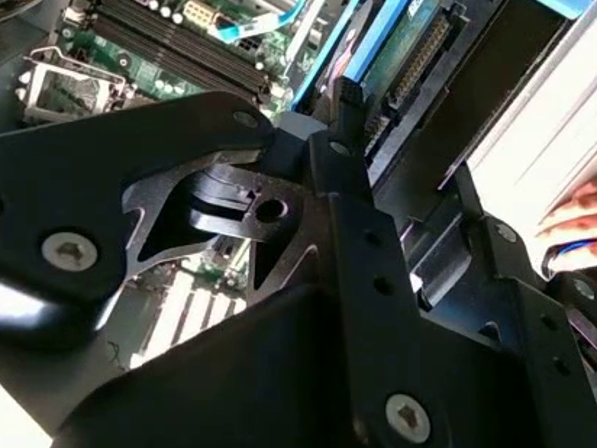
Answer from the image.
When the disk near (412, 22) and the spot at (545, 305) are compared by camera distance, the farther is the disk near (412, 22).
The depth of the spot at (260, 355) is 7 centimetres.
The camera's distance to the spot at (584, 313) comes out to 11 centimetres.
The distance between the lens and the spot at (186, 79) is 43 centimetres.
